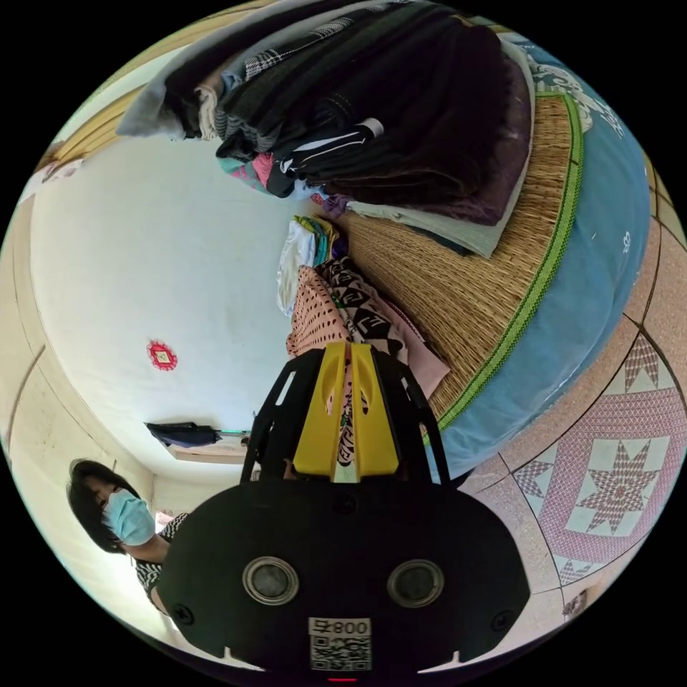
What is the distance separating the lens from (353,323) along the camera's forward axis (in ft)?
0.80

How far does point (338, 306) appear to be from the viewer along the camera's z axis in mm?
279

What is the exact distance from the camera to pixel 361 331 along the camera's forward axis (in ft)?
0.75

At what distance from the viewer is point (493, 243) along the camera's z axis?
15.0 centimetres

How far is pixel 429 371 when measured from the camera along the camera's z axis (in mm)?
236

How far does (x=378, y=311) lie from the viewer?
26.2cm

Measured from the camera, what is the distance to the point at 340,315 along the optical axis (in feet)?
0.85

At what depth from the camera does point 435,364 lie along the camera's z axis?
23.1 centimetres

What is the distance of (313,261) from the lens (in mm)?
568
